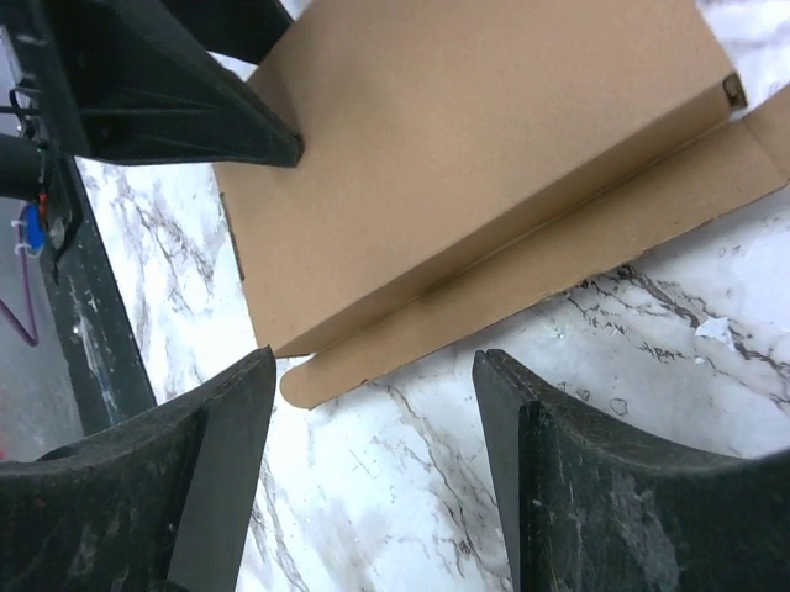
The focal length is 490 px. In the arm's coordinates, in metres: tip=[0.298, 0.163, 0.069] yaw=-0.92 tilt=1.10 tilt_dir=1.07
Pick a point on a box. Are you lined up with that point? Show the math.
Box: at (462, 122)
Where the gripper would land if lowered straight down: (466, 351)
Gap right in the picture ≈ 0.019 m
Gap up in the picture ≈ 0.076 m
Picture right, in the arm's axes = (cos(yaw), sin(yaw)) = (cos(-0.92), sin(-0.92)) = (0.606, -0.796)
Picture up, in the arm's axes = (-sin(yaw), cos(yaw)) = (0.796, 0.606)
Move = gap right * picture right + gap up * picture up = 0.019 * (0.606, -0.796) + 0.076 * (0.796, 0.606) = (0.072, 0.031) m
Target = tip + move = (0.298, 0.163) + (0.072, 0.031) = (0.370, 0.194) m
Length of the move = sqrt(0.072^2 + 0.031^2) = 0.078 m
Lined up (within 0.02 m)? 0.078 >= 0.02, so no
